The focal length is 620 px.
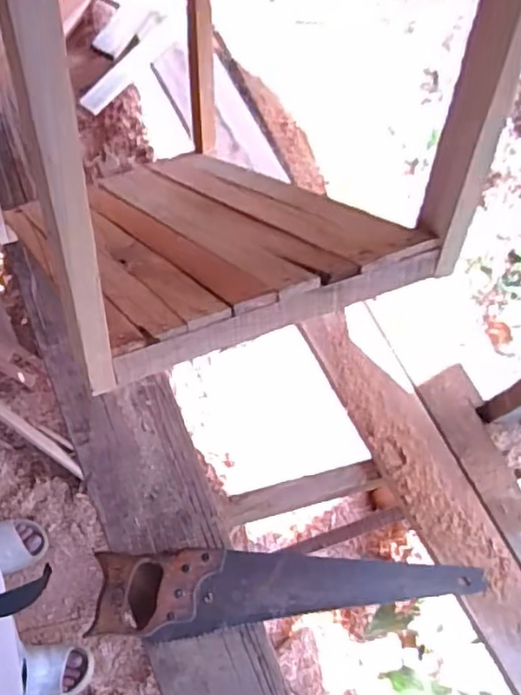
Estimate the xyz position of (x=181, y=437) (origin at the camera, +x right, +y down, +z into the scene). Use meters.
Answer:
(-0.107, 0.123, 0.831)

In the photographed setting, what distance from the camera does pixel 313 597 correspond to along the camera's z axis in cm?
76.2

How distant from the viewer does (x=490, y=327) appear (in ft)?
8.149

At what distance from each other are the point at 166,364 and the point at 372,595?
0.462 meters

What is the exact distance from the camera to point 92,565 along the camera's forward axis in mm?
1294

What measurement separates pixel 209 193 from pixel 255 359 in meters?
0.595

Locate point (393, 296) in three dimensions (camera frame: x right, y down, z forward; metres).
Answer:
(0.458, -0.135, 2.580)

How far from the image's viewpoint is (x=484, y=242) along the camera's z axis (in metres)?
2.519

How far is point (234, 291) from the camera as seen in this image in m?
0.556

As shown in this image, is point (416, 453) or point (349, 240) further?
point (416, 453)

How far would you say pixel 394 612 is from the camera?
1.231 metres

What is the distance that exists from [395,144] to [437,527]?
1992 mm

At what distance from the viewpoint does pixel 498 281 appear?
249.3 centimetres

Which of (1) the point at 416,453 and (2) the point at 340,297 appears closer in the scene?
(2) the point at 340,297

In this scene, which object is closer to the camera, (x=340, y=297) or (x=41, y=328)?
(x=340, y=297)

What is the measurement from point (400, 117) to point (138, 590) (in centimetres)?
226.7

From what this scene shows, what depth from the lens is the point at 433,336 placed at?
253.2 cm

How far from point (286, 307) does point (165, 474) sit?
0.347 metres

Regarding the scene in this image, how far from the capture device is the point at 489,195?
8.447ft

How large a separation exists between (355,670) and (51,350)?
885 mm

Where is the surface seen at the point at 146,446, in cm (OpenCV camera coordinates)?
(-15.2, 13.2, 81.6)
